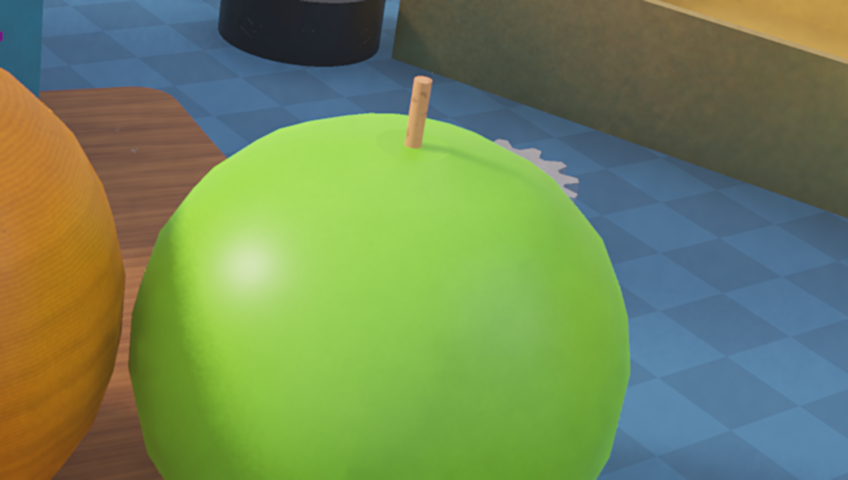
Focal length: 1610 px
The distance of the surface at column 558, row 474 from the surface at column 786, row 96 is about 209 mm.
Measured from the camera, the surface at column 557, row 227 is 229 mm away.
From the viewpoint of this photo, the surface at column 567, row 266 is 226 mm away.
In this image, the depth of the surface at column 252, row 378 is roughly 214 mm.
